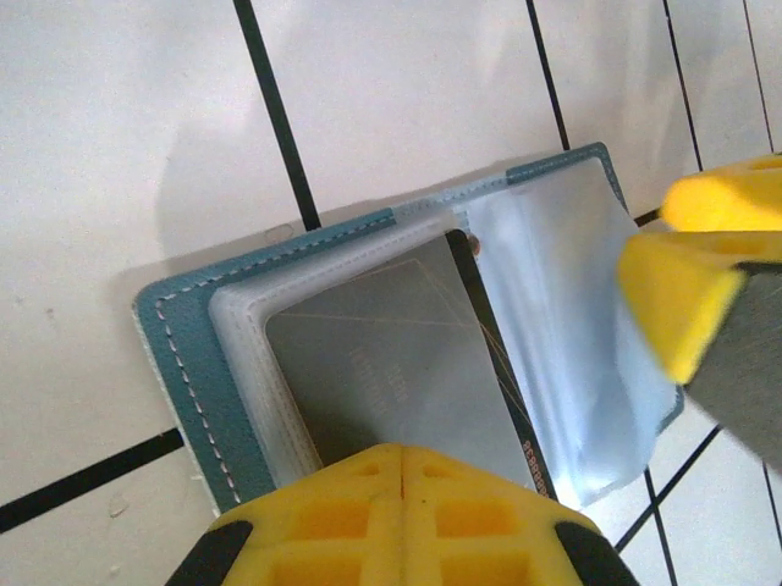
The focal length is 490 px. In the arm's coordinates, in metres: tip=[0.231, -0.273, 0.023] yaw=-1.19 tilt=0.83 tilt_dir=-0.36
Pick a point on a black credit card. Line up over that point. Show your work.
Black credit card: pixel (391, 368)
Where the gripper would land: (352, 456)
Offset right in the image: about 0.002 m
Offset up in the image: about 0.019 m
Image right, in the arm's axes = (cos(yaw), sin(yaw)) = (cos(-1.19), sin(-1.19)) = (0.372, -0.928)
Image up, in the arm's axes = (-sin(yaw), cos(yaw)) = (0.928, 0.372)
Move = offset right * image right + offset up * image up = 0.002 * (0.372, -0.928) + 0.019 * (0.928, 0.372) = (0.018, 0.005) m
New position = tip + move = (0.231, -0.273) + (0.018, 0.005) = (0.249, -0.268) m
Length of the move = sqrt(0.018^2 + 0.005^2) = 0.019 m
Lined up to begin with (within 0.02 m)? 0.019 < 0.02, so yes
